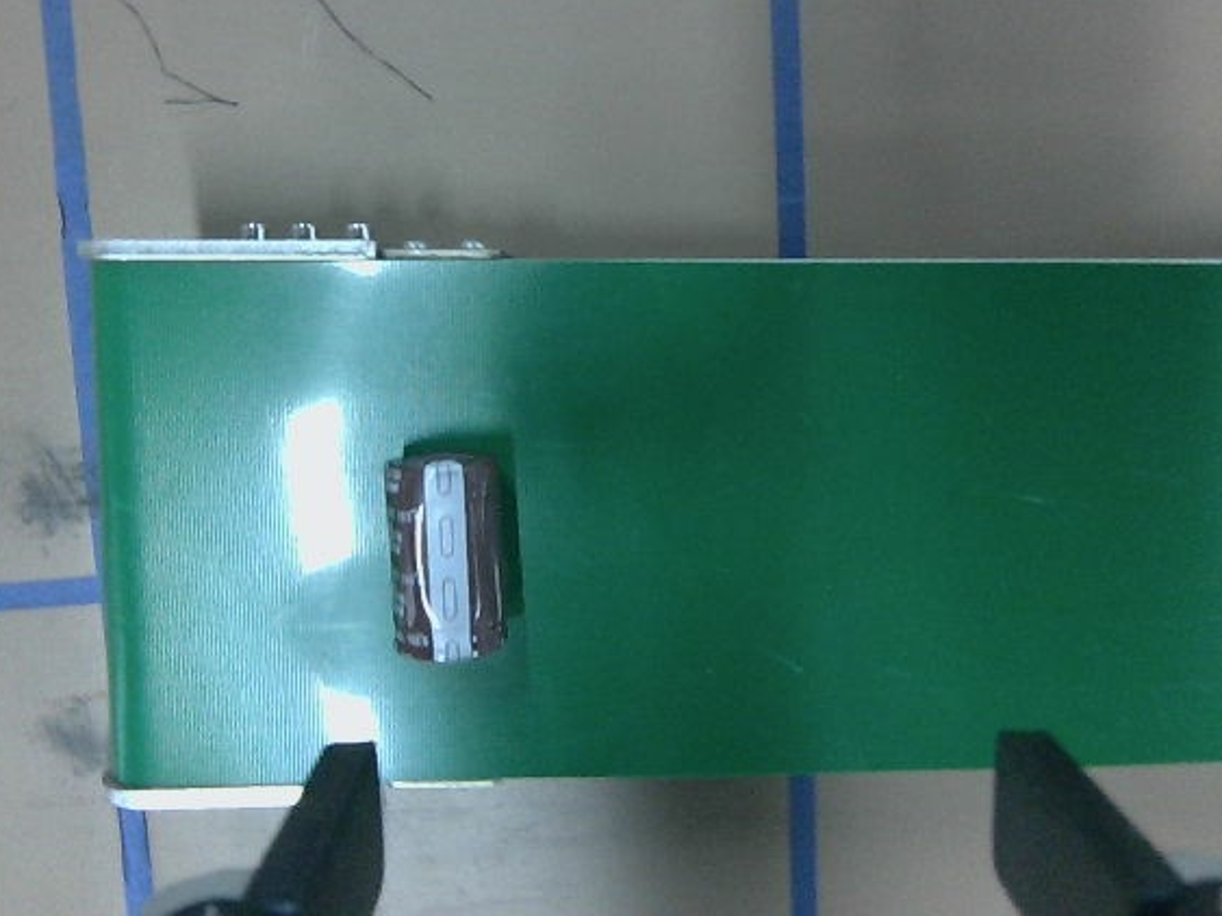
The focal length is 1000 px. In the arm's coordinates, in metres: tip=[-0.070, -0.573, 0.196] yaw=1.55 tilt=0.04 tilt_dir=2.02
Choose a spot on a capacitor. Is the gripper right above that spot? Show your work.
Capacitor: at (443, 493)
Where the gripper would land: (626, 556)
Gap right in the picture ≈ -0.051 m
Gap up in the picture ≈ 0.022 m
Picture right, in the arm's axes = (cos(yaw), sin(yaw)) = (cos(1.55), sin(1.55)) = (0.021, 1.000)
Picture up, in the arm's axes = (-sin(yaw), cos(yaw)) = (-1.000, 0.021)
Move = gap right * picture right + gap up * picture up = -0.051 * (0.021, 1.000) + 0.022 * (-1.000, 0.021) = (-0.023, -0.051) m
New position = tip + move = (-0.070, -0.573) + (-0.023, -0.051) = (-0.093, -0.624) m
Distance to move = sqrt((-0.023)^2 + (-0.051)^2) = 0.056 m
Lined up (within 0.02 m)? 0.056 >= 0.02, so no
